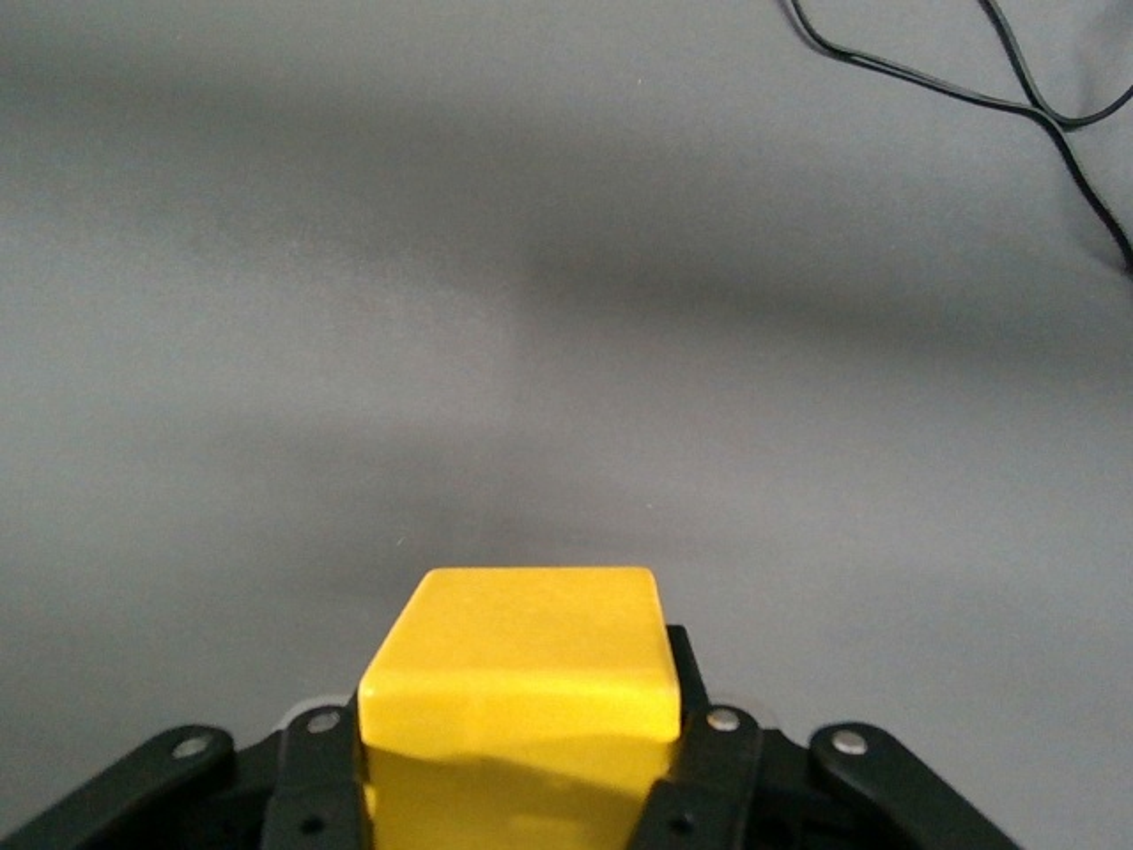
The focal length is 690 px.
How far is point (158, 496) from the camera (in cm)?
39.5
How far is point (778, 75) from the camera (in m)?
0.346
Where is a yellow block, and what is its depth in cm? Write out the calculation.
Pixel: (521, 691)
Edges: (360, 708), (678, 708)
Size in pixels = 678 - 360 = 318 px
True size: about 5.2 cm
Distance from the camera = focal length * true size / size in pixels = 690 * 5.2 / 318 = 11.3 cm
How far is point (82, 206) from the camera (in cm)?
37.9
